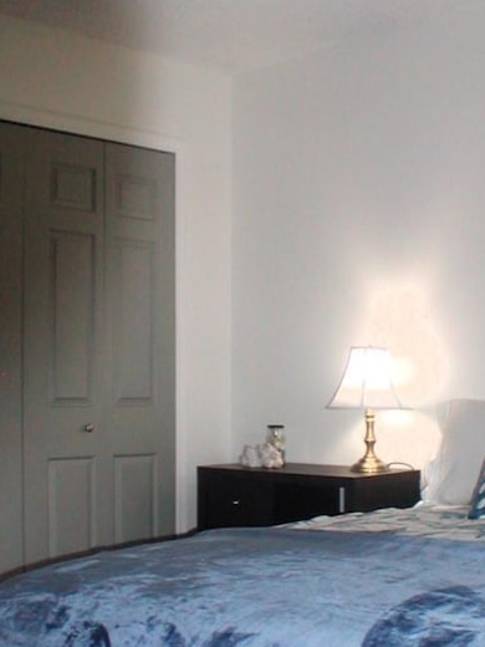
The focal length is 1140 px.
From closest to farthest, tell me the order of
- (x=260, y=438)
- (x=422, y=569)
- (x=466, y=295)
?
(x=422, y=569), (x=466, y=295), (x=260, y=438)

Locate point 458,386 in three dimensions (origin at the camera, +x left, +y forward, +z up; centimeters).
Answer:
(-79, 416, -23)

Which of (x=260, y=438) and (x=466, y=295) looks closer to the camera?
(x=466, y=295)

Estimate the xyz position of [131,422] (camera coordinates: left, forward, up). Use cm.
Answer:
(45, 465, -40)

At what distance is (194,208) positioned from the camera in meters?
4.94

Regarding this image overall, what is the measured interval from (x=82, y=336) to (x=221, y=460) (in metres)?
0.93

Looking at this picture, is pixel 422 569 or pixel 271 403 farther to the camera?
pixel 271 403

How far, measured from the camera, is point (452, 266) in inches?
166

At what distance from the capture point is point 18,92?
14.2 ft

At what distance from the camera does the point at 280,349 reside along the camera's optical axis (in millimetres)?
4853

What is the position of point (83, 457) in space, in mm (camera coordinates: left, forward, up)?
(617, 4469, -520)

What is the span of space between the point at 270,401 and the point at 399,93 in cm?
140

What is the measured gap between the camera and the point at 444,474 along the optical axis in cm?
373

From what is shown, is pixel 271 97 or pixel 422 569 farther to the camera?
pixel 271 97

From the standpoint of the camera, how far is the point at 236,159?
5083 mm

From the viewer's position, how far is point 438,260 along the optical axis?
4269 mm

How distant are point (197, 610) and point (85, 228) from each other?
106 inches

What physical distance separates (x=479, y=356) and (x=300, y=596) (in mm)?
2253

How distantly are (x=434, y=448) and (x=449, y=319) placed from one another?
48 centimetres

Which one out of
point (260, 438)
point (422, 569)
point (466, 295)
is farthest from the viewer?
point (260, 438)

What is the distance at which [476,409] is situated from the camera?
3.87 metres

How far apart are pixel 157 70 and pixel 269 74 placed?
1.62 feet

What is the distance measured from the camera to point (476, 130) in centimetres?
417
